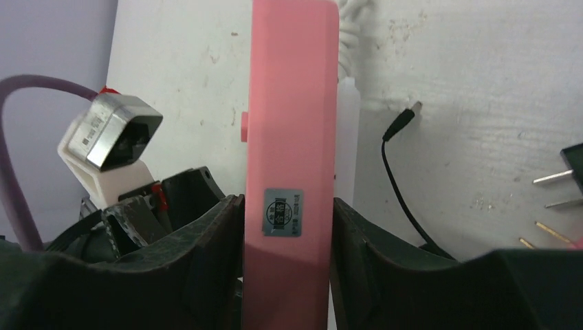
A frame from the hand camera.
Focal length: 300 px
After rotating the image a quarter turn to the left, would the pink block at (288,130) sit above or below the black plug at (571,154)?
Below.
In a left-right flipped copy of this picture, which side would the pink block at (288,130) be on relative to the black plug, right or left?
Right.
